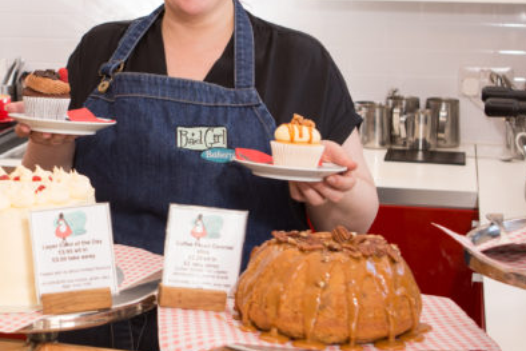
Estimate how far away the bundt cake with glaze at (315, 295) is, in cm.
156.2
